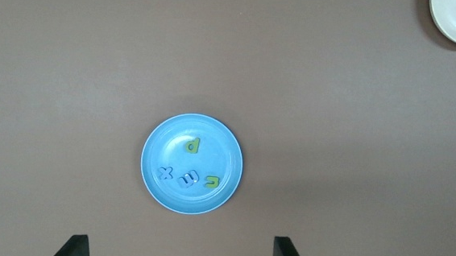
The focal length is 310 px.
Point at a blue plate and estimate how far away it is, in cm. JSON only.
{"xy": [192, 158], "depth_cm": 63.3}
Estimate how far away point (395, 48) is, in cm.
62.6
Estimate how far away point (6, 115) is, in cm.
62.9
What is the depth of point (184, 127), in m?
0.627
